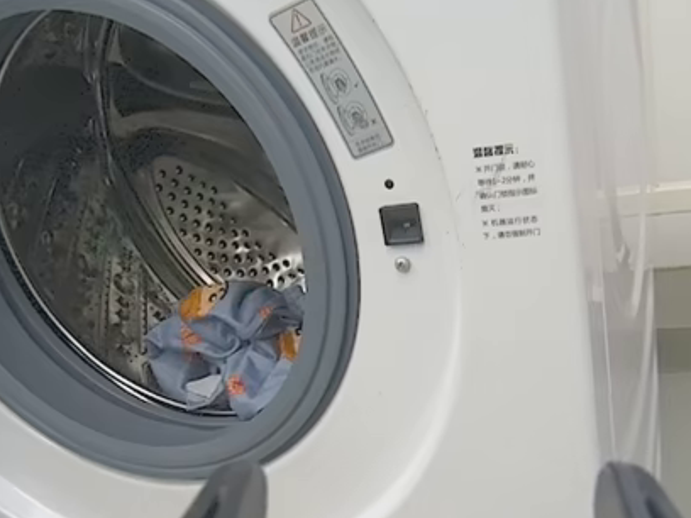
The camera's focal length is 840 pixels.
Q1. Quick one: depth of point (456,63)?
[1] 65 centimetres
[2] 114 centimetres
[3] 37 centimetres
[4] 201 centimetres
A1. 3

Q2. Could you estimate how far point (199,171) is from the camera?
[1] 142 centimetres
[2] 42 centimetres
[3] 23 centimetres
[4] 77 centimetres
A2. 4

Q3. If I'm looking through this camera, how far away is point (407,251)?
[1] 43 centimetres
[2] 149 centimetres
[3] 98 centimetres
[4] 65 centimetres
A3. 1

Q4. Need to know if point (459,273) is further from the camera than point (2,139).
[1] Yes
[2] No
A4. 2

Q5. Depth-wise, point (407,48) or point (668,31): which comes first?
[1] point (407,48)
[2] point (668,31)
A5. 1

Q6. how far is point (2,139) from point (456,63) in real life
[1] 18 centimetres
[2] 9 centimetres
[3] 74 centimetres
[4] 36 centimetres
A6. 4

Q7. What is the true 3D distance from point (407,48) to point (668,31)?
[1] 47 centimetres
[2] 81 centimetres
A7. 2

